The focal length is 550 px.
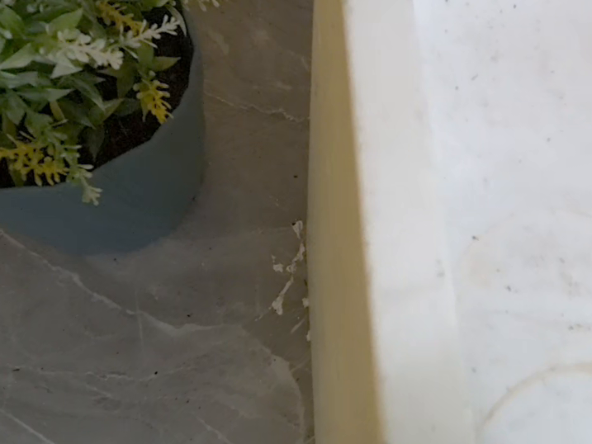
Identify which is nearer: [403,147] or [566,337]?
[403,147]

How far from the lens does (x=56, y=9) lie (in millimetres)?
240

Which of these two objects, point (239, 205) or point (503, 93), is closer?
point (503, 93)

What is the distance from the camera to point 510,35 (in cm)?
14.4

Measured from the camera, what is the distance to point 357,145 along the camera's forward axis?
0.311 feet

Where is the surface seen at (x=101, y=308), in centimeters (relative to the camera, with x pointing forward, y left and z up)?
(37.5, 10.9, -4.8)

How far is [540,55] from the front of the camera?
142 millimetres

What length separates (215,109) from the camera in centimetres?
42.7

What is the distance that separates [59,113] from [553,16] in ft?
0.644

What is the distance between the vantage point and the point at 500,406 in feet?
0.362

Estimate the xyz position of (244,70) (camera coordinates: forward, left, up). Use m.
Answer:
(0.440, 0.033, 0.107)

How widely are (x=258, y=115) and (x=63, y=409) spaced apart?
0.211 meters

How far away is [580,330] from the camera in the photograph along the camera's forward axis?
4.55 inches

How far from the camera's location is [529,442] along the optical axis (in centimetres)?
10.8

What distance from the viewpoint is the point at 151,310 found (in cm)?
37.4

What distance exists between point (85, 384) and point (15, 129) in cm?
16.4

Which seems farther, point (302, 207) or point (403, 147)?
point (302, 207)

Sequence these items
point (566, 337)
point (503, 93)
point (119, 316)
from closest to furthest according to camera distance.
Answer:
point (566, 337) → point (503, 93) → point (119, 316)

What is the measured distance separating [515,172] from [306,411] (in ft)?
0.835

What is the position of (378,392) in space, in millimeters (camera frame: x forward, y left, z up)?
(79, -12, -23)

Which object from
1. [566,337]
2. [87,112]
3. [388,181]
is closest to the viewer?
[388,181]

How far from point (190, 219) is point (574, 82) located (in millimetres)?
294

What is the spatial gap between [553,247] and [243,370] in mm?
266
